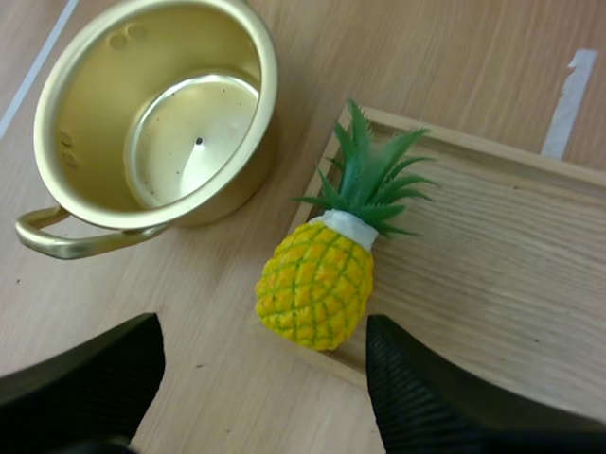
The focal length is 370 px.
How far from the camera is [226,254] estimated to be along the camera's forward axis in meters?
0.264

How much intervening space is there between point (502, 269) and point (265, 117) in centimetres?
16.0

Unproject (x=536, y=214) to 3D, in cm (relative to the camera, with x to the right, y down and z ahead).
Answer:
(13.6, -1.0, 21.4)

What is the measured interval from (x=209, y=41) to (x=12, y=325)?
273 millimetres

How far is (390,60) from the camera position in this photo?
27.0 cm

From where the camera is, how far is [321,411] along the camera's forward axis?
22.5cm

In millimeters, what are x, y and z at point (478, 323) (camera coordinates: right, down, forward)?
(99, 53, 208)

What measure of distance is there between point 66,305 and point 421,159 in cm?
28.2

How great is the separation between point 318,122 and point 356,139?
83mm

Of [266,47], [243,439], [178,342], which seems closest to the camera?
[266,47]

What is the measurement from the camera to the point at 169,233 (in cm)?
27.9

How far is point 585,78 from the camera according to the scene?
234mm

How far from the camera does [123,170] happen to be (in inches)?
11.14

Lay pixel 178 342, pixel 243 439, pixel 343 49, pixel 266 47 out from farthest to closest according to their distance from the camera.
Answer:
pixel 343 49, pixel 178 342, pixel 243 439, pixel 266 47

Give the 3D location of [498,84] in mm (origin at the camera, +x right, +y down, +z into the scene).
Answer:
(131, -99, 247)

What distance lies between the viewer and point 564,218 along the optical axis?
8.27 inches

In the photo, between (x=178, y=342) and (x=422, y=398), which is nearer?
(x=422, y=398)

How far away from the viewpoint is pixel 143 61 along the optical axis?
273 mm

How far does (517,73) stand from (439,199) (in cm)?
10.6

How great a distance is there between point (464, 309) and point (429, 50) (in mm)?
185

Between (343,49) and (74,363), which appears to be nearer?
(74,363)

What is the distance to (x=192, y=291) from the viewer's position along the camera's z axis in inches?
10.37
